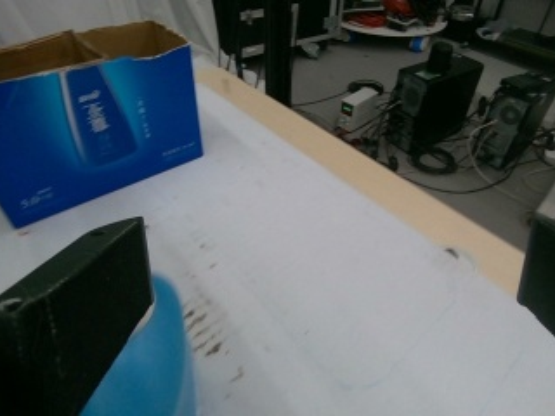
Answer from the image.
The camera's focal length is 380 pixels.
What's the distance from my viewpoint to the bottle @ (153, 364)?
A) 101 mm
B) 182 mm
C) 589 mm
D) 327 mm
D
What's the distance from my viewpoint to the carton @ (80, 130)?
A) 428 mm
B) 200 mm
A
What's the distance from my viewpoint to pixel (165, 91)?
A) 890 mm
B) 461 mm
B
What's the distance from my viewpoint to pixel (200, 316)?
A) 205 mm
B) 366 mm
B
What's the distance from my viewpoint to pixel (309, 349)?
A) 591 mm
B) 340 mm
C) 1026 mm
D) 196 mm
B
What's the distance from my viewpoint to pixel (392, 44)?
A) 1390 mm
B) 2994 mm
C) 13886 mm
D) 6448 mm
B
